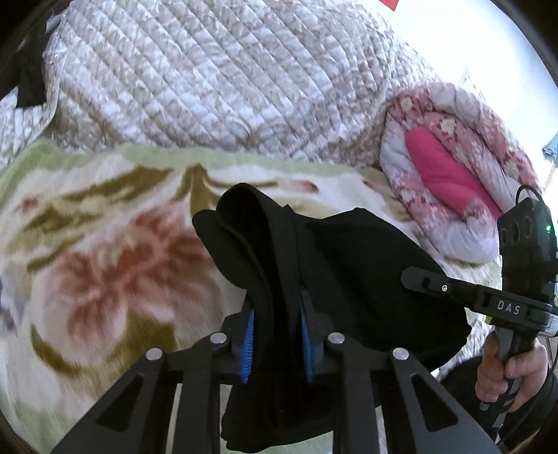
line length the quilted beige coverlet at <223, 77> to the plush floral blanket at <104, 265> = 39.5 centimetres
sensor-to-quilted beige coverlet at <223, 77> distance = 33.0 centimetres
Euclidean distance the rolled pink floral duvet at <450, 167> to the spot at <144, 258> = 60.1 centimetres
